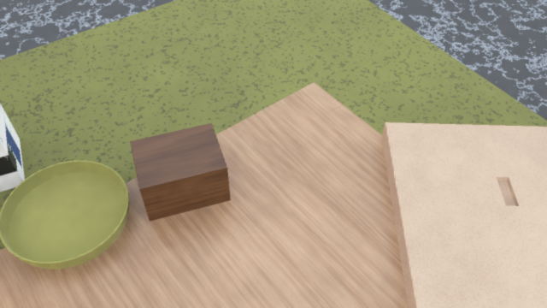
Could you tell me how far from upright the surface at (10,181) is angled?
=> approx. 0 degrees
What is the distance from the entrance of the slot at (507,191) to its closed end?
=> approx. 0.4cm
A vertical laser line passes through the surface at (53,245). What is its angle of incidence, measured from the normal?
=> approx. 0 degrees
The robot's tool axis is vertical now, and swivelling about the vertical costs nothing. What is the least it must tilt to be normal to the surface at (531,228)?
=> approx. 0 degrees
